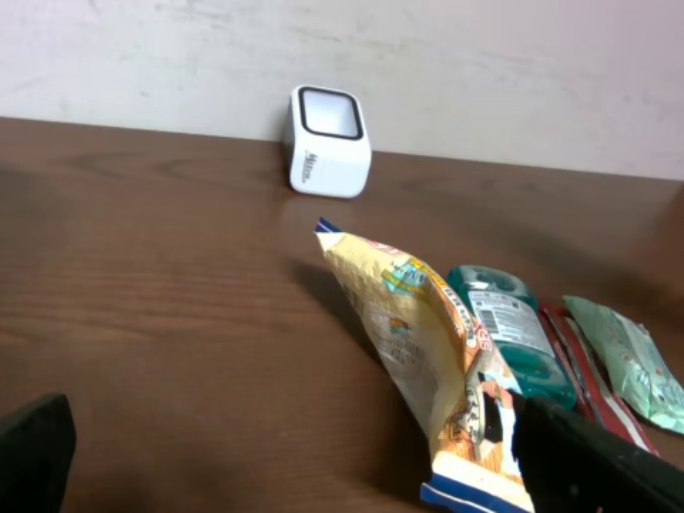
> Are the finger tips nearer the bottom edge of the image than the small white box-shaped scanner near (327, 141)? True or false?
True.
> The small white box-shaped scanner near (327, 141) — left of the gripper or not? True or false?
False
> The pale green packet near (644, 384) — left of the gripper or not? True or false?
False
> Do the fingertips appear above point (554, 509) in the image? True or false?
True.
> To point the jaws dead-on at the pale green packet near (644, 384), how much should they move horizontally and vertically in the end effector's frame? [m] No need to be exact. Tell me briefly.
You'd move 0.26 meters to the right and 0.16 meters down.
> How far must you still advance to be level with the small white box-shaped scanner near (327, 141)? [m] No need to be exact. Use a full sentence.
Projected onto the approach axis, the distance from the fingertips to the small white box-shaped scanner near (327, 141) comes to 0.43 meters.
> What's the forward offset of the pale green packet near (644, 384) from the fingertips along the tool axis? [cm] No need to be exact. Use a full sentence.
Measured along the approach axis, the fingertips are short of the pale green packet near (644, 384) by 19 centimeters.
